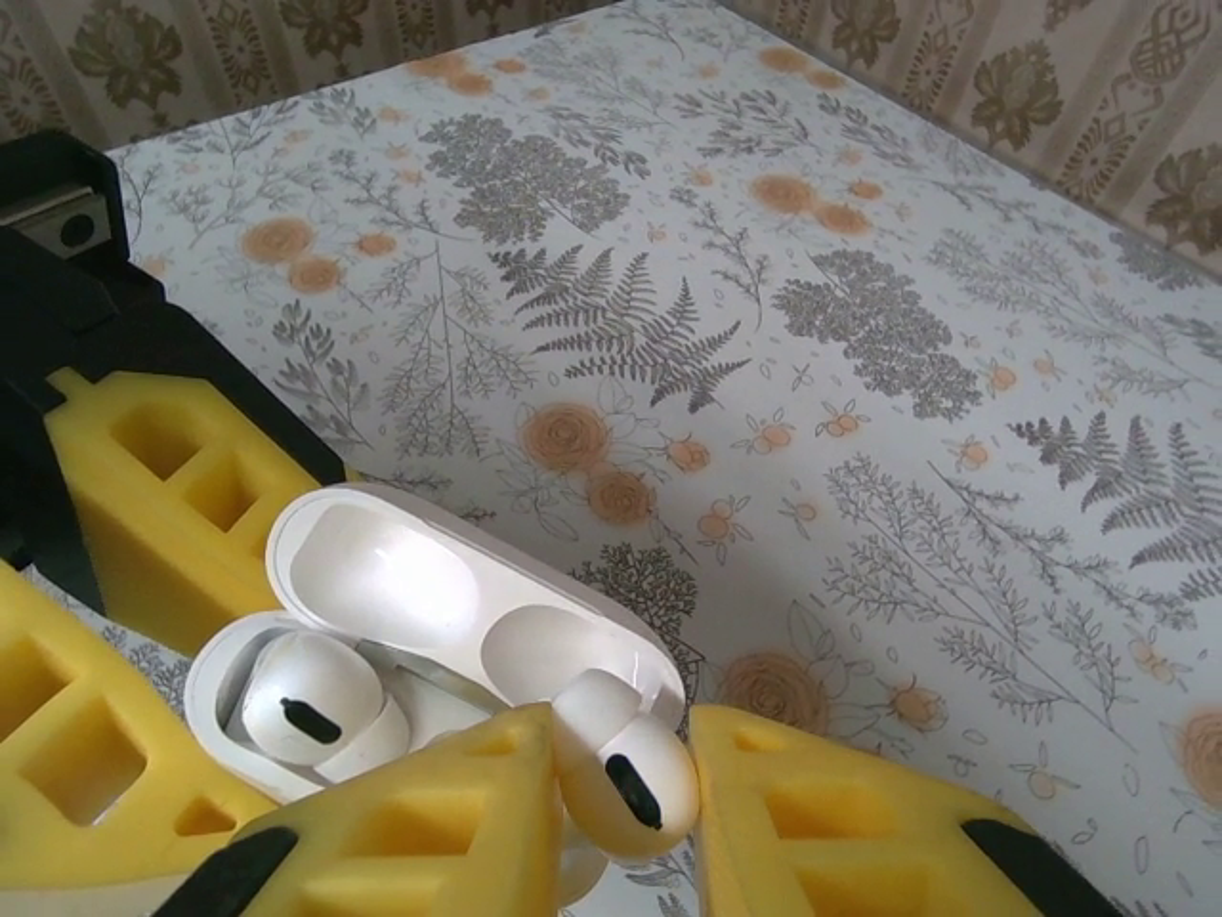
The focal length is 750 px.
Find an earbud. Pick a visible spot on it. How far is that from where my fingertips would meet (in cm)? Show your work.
Where the fingertips would meet: pixel (626, 742), depth ~ 9.3 cm
Earbud: pixel (316, 707), depth ~ 8.8 cm
Ahead = object depth - fingertip depth = 8.8 - 9.3 = -0.5 cm
Right of the fingertips ~ -3.7 cm
Down from the fingertips ~ -0.6 cm
Straight-line distance = sqrt(ahead**2 + right**2 + down**2) = sqrt((-0.5)**2 + (-3.7)**2 + (-0.6)**2) = 3.8 cm
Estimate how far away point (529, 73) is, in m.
0.549
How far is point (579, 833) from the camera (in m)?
0.089
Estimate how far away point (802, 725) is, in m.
0.273
